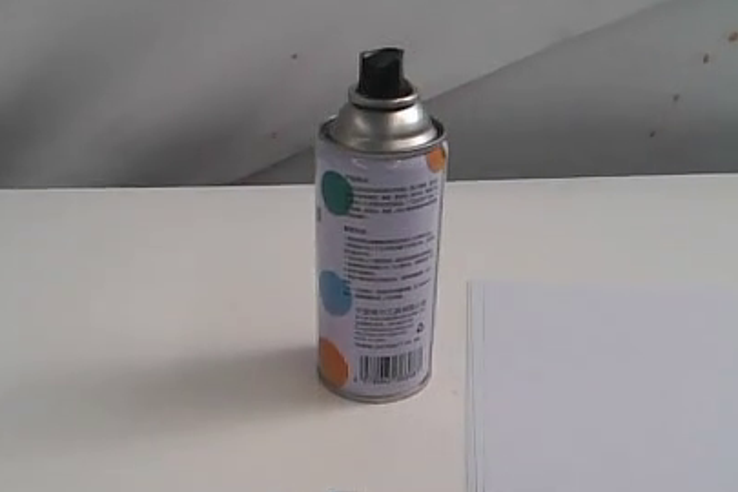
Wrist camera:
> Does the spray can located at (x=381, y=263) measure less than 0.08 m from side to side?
yes
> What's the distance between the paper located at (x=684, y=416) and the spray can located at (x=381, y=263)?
A string stretched from the paper located at (x=684, y=416) to the spray can located at (x=381, y=263) would measure 0.170 m.
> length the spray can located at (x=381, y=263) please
The physical length of the spray can located at (x=381, y=263) comes to roughly 0.170 m.
